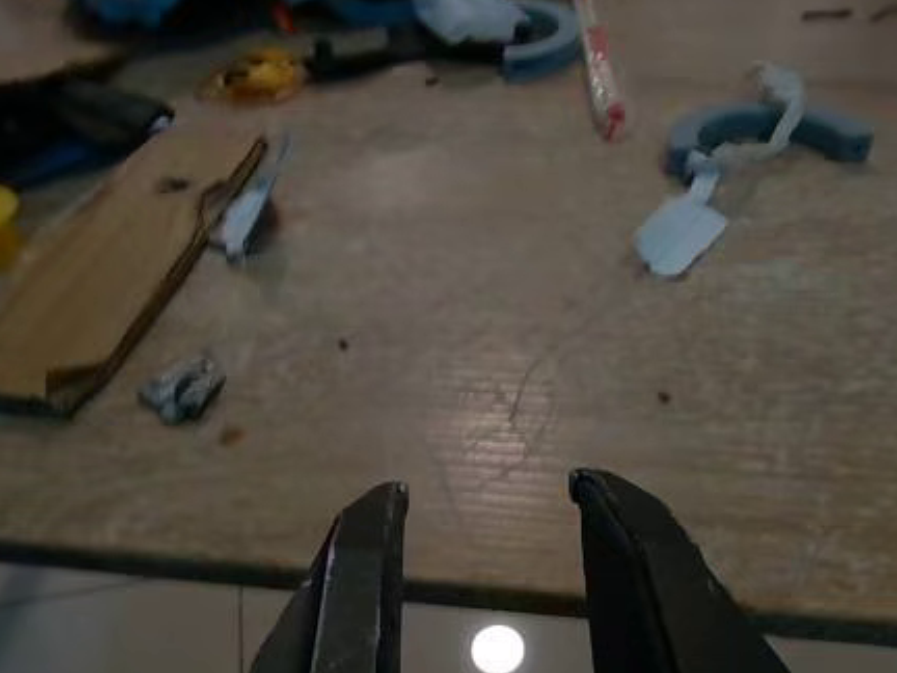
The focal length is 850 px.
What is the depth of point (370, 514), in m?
0.095
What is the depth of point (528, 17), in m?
0.371
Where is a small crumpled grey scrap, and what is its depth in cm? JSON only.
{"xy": [181, 391], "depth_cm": 20.0}
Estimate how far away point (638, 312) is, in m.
0.212
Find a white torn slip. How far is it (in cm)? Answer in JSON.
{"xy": [675, 233], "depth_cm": 24.0}
